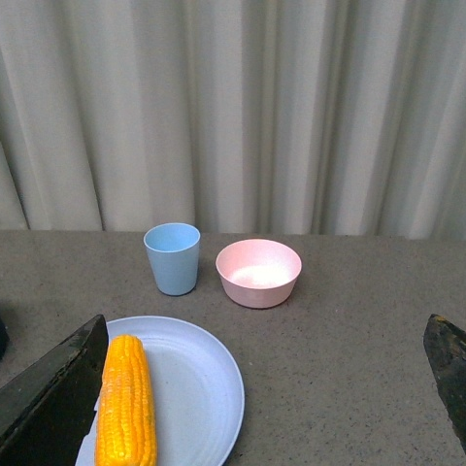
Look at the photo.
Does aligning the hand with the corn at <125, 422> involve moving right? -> no
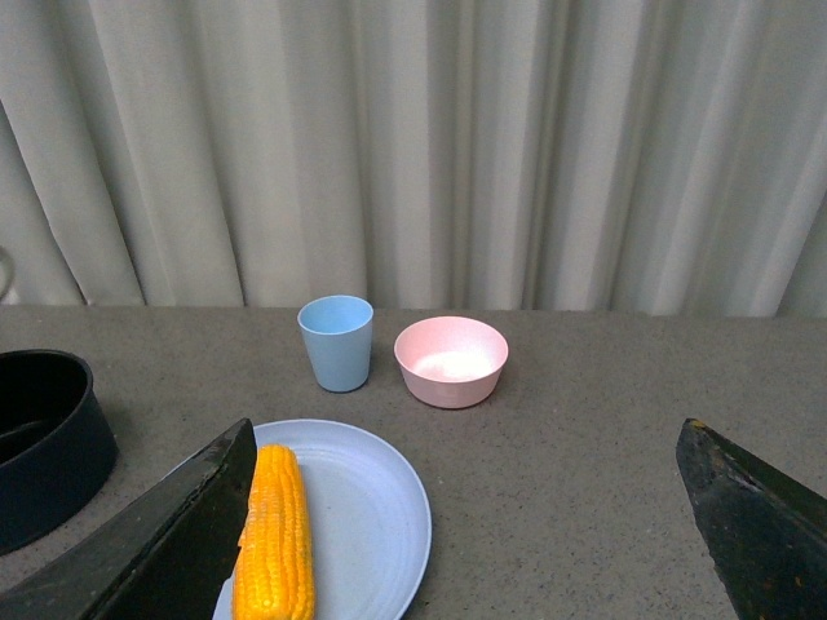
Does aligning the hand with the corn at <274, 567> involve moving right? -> no
